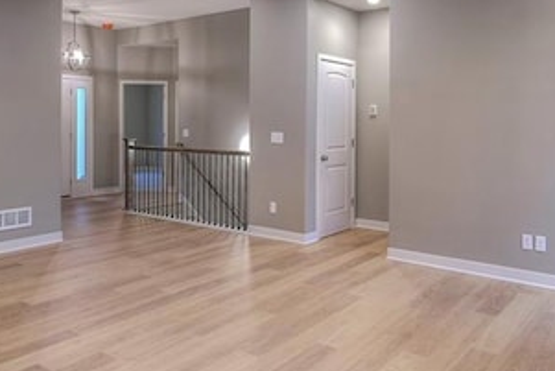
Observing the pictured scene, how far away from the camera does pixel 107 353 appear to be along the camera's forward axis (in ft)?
10.4

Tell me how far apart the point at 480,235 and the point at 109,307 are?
3131mm

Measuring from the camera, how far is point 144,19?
8.76m

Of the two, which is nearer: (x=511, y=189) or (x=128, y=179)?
(x=511, y=189)

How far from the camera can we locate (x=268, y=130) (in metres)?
5.91

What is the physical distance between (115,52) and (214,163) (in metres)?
3.05

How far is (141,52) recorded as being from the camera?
9541 millimetres

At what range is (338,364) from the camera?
297cm

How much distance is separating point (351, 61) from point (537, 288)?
3440 millimetres

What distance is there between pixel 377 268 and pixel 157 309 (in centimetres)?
203

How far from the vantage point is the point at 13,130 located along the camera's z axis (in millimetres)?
5415

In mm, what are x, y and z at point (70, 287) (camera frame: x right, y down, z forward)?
(-1667, 793, 4350)

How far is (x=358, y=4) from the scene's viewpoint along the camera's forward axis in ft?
19.3

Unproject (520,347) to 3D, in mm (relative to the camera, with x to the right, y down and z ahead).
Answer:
(1511, 979, 3097)

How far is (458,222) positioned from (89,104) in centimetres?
713

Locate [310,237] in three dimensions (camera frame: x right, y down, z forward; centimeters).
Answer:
(40, 55, 574)

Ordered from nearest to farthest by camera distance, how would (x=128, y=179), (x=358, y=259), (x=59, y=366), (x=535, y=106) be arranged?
(x=59, y=366), (x=535, y=106), (x=358, y=259), (x=128, y=179)

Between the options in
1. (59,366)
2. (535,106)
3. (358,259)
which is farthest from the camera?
(358,259)

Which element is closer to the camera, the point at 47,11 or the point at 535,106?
the point at 535,106

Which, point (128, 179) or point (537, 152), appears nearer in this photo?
point (537, 152)

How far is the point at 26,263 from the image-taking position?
5083mm

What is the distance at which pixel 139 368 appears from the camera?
117 inches

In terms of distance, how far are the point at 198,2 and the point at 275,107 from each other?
110 inches
